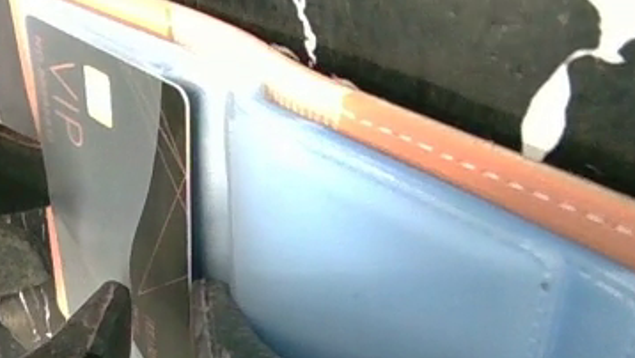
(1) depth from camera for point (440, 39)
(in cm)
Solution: The estimated depth of point (440, 39) from the camera is 9.8cm.
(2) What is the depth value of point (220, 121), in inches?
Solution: Point (220, 121) lies at roughly 4.9in from the camera.
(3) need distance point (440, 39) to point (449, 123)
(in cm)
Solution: Straight-line distance, point (440, 39) to point (449, 123): 1.1cm.
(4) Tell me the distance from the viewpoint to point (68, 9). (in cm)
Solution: In this image, the depth of point (68, 9) is roughly 14.7cm.
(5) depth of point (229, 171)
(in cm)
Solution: Along the camera's viewing axis, point (229, 171) is 12.8cm out.
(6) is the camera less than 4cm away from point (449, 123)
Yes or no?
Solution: No.
